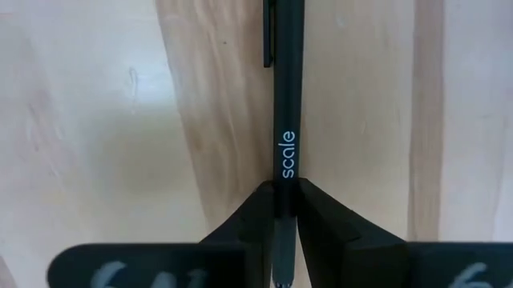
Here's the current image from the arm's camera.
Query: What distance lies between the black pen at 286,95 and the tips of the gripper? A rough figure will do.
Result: about 4 cm
